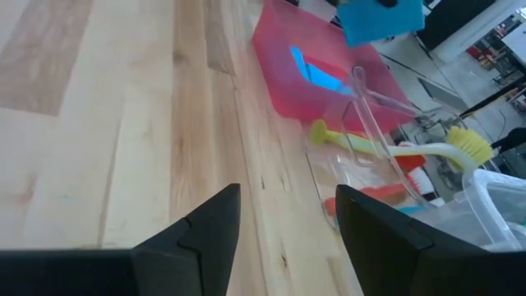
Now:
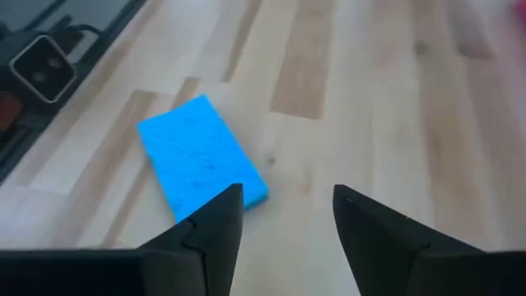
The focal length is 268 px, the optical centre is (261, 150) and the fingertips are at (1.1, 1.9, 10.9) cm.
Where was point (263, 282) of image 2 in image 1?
out of view
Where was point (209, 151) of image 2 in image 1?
out of view
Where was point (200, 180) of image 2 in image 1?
out of view
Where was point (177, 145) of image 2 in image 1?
out of view
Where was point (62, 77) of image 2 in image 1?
out of view
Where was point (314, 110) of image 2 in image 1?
[49, 105]
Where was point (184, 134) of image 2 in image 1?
out of view
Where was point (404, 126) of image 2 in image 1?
[152, 126]
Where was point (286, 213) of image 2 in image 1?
out of view
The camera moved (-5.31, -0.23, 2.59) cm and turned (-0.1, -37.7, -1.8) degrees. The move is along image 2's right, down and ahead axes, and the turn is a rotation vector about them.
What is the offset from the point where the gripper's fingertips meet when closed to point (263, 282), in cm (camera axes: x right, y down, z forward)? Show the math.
Same point in image 1: out of view, so can't triangulate
Depth by eye ≈ 17.4 cm
Right of the camera = (x - centre x) * depth / focal length = (263 - 261) * 17.4 / 268 = 0.1 cm
Down from the camera = (y - centre y) * depth / focal length = (282 - 150) * 17.4 / 268 = 8.6 cm
Offset = (right, down, depth) - fingertips = (0.1, 8.6, 17.4) - (1.1, 1.9, 10.9) = (-1.0, 6.7, 6.5) cm
Between the fingers? no
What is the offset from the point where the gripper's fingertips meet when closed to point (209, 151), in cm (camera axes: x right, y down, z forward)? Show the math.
Same point in image 1: out of view, so can't triangulate
Depth by eye ≈ 21.1 cm
Right of the camera = (x - centre x) * depth / focal length = (209 - 261) * 21.1 / 268 = -4.1 cm
Down from the camera = (y - centre y) * depth / focal length = (151 - 150) * 21.1 / 268 = 0.1 cm
Offset = (right, down, depth) - fingertips = (-4.1, 0.1, 21.1) - (1.1, 1.9, 10.9) = (-5.2, -1.8, 10.2) cm
Between the fingers? no
